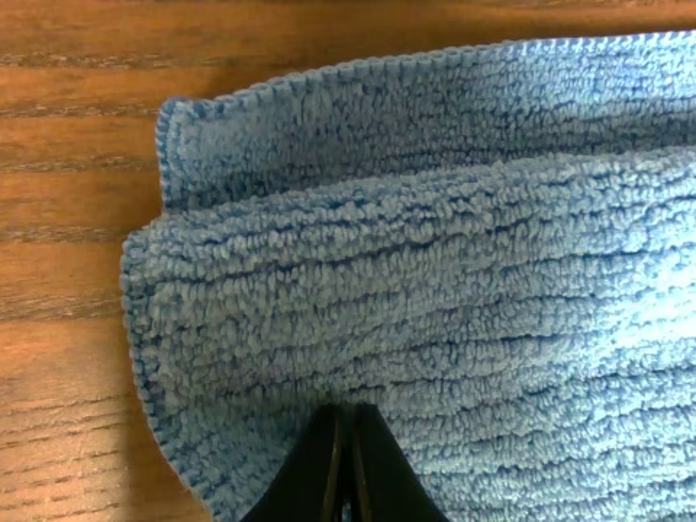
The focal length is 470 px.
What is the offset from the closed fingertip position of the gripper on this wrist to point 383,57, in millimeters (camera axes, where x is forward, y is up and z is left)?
(0, 75, -9)

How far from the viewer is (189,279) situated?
0.078 m

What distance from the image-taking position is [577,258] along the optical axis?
0.281ft

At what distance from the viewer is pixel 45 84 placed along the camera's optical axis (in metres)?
0.087

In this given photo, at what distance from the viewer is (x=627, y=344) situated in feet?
0.303

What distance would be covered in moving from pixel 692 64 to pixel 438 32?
0.052 m

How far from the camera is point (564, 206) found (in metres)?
0.084

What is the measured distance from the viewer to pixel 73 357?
9.1cm

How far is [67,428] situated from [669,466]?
0.401 ft

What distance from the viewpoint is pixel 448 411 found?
9.0 centimetres

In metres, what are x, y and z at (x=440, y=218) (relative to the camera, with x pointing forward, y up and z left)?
(0.081, 0.007, -0.016)

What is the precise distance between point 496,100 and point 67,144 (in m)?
0.082

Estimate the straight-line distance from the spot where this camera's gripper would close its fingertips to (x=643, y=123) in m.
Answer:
0.087

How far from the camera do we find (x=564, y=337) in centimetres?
8.9

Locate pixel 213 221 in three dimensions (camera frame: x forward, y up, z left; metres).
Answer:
(0.079, 0.007, 0.023)

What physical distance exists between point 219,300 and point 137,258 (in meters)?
0.015

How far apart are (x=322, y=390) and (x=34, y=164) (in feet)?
0.225

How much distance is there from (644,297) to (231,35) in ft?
0.309

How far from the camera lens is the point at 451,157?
91 millimetres

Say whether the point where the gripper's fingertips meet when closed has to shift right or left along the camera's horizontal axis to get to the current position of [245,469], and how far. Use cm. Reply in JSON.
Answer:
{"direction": "left", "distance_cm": 1.7}

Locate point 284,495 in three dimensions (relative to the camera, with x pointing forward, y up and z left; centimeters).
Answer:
(6.0, -3.0, 0.8)
